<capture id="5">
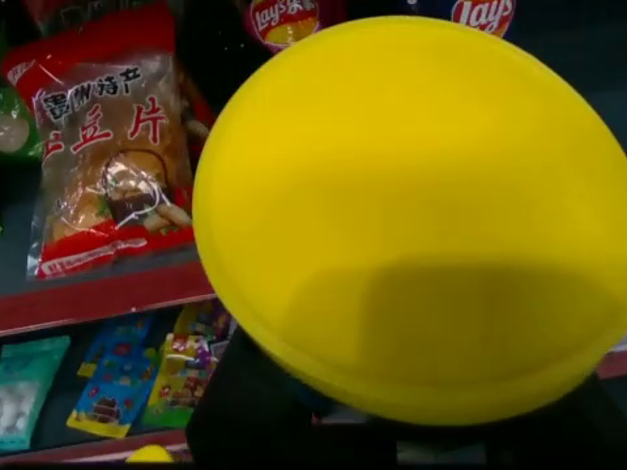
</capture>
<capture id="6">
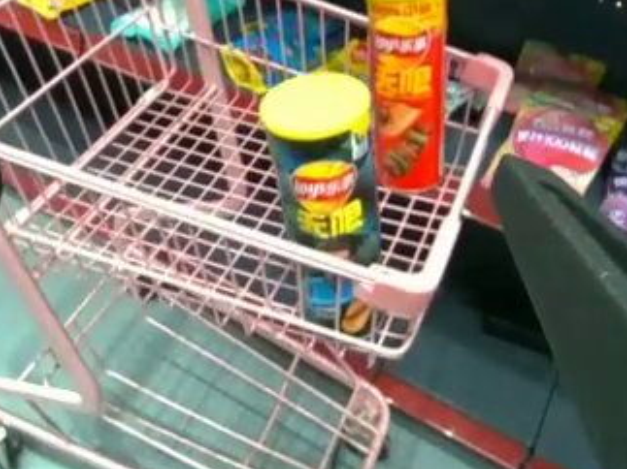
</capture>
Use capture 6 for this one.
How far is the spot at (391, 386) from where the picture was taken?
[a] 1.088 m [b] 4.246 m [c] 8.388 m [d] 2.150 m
[a] 1.088 m
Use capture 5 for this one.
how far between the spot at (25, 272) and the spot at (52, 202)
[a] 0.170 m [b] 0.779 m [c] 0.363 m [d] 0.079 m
[d] 0.079 m
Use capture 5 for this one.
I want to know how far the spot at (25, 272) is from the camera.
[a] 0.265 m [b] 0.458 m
[b] 0.458 m
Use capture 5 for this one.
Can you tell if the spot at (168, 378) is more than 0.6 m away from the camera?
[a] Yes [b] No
[a] Yes
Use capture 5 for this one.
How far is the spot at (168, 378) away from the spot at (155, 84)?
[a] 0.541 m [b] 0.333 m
[a] 0.541 m
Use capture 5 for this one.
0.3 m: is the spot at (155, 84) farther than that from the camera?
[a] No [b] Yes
[b] Yes
